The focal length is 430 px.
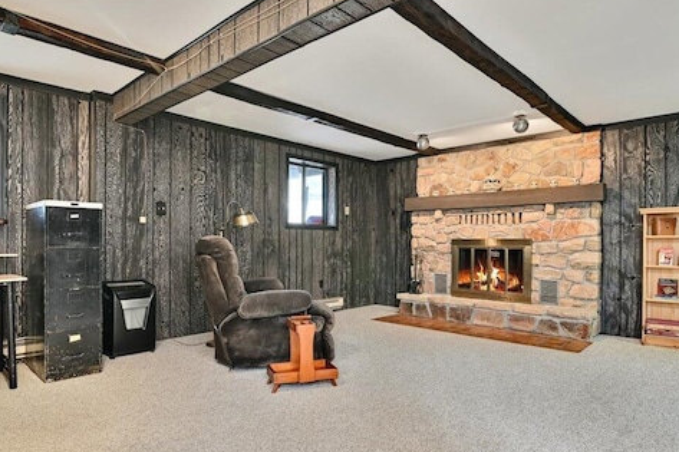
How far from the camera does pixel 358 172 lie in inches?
277

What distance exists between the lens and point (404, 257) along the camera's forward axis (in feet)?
22.6

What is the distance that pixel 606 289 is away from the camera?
498 centimetres

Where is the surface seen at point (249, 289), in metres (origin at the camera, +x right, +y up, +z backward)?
(-0.92, -0.65, -4.39)

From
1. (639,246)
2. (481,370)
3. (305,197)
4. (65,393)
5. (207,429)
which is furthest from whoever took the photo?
(305,197)

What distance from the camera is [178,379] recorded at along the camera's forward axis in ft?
10.6

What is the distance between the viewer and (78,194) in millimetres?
4034

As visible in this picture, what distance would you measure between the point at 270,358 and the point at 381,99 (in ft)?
8.49

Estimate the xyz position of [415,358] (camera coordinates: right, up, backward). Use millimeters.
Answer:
(681, -1186, -3853)

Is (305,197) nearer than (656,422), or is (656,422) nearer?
(656,422)

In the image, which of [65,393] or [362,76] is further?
[362,76]

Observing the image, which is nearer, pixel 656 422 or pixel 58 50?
pixel 656 422

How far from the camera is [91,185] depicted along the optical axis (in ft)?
13.4

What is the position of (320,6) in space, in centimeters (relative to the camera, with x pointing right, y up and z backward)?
(-9, 109, -219)

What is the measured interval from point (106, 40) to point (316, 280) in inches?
159

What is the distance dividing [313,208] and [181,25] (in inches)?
149

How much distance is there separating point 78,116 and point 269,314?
2602 mm

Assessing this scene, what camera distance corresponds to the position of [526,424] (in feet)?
8.06

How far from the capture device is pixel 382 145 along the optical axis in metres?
6.09

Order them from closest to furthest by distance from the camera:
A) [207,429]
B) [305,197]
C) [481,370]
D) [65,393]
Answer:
[207,429] → [65,393] → [481,370] → [305,197]

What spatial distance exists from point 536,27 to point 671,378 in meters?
2.79

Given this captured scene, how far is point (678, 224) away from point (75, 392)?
572cm

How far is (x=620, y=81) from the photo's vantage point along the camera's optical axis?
3.69 metres
